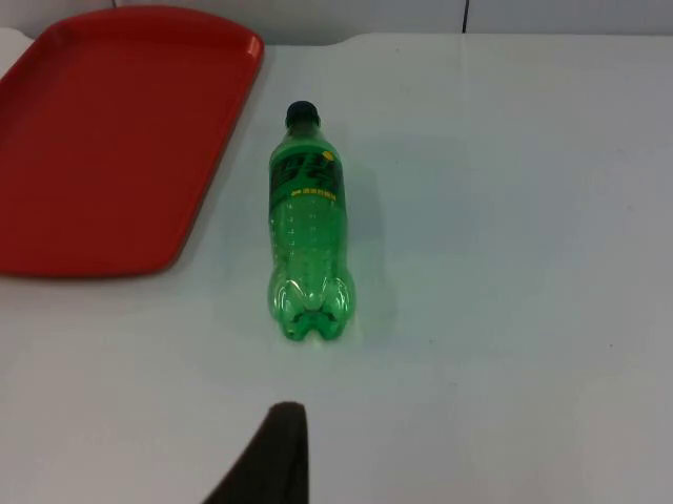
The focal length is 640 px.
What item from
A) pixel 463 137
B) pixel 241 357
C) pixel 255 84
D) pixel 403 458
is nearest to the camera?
pixel 403 458

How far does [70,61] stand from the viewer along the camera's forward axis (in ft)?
2.315

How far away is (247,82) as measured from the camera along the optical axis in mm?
665

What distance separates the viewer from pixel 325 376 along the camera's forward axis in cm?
44.4

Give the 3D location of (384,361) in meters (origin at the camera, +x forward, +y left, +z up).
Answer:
(0.451, -0.035, -0.065)

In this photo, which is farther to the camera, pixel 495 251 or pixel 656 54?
pixel 656 54

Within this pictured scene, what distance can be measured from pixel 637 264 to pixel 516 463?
0.667ft

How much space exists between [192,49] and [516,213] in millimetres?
405

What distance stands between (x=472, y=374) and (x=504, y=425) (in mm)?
41

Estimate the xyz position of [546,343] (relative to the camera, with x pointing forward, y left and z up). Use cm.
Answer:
(45.8, -15.0, -5.2)

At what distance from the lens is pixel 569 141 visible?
602 millimetres

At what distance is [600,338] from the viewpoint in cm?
46.0

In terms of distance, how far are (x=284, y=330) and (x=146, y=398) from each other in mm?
103

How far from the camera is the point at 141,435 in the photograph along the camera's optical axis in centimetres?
41.9

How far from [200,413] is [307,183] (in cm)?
18.6

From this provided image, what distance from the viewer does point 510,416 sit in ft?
1.384

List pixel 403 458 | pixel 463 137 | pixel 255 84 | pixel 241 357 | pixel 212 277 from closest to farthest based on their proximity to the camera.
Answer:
pixel 403 458 → pixel 241 357 → pixel 212 277 → pixel 463 137 → pixel 255 84

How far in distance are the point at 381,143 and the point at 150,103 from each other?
0.784 ft

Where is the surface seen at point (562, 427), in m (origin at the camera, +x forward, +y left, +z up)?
(0.416, -0.146, -0.102)

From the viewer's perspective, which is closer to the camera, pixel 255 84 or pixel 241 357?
pixel 241 357

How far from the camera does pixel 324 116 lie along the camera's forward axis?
63.7 centimetres

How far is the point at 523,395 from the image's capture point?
43.2 cm

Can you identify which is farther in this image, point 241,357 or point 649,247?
point 649,247
